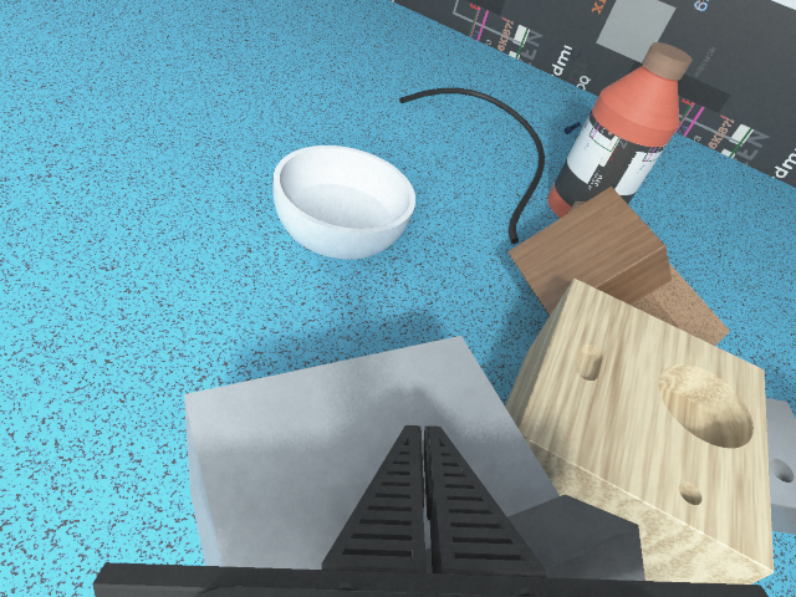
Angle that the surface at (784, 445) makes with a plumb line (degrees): 90
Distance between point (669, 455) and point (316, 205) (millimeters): 277
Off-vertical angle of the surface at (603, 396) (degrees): 90
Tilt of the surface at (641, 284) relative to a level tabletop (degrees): 90
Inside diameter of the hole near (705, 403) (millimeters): 47
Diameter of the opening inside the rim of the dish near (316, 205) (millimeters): 90
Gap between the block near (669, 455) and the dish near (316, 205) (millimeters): 113
